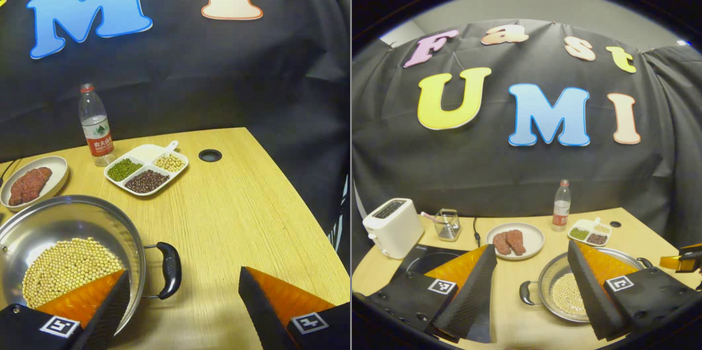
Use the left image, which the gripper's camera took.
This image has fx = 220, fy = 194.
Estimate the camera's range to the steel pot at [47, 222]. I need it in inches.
11.9

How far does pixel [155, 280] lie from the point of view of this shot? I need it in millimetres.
251

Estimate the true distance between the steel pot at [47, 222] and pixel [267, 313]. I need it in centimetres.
34.2

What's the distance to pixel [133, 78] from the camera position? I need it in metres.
0.495

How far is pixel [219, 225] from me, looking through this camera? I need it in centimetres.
31.9

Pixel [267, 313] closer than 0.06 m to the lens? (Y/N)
N

